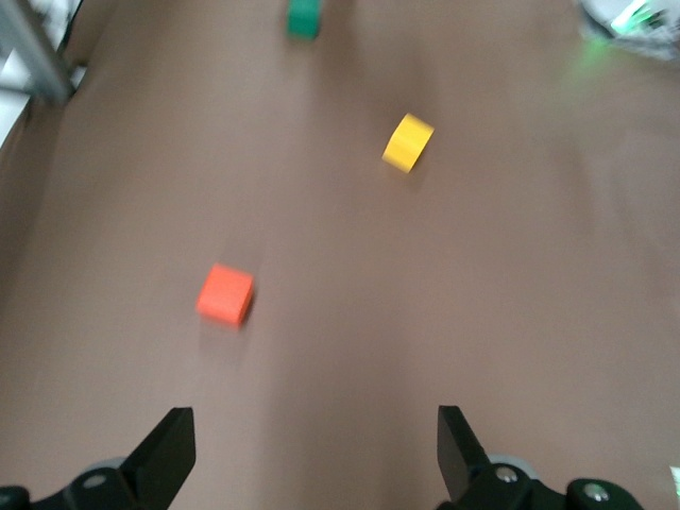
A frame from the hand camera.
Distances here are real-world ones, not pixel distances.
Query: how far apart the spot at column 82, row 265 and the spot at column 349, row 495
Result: Approximately 415 millimeters
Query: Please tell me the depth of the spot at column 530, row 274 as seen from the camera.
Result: Approximately 620 millimeters
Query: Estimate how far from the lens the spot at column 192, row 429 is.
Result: Approximately 151 millimeters
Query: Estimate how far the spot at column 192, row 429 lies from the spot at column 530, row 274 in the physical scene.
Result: Approximately 580 millimeters
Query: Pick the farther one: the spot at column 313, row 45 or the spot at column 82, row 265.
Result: The spot at column 313, row 45
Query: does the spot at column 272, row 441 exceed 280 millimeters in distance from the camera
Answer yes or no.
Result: Yes
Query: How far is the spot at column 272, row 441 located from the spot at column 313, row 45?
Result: Approximately 632 millimeters
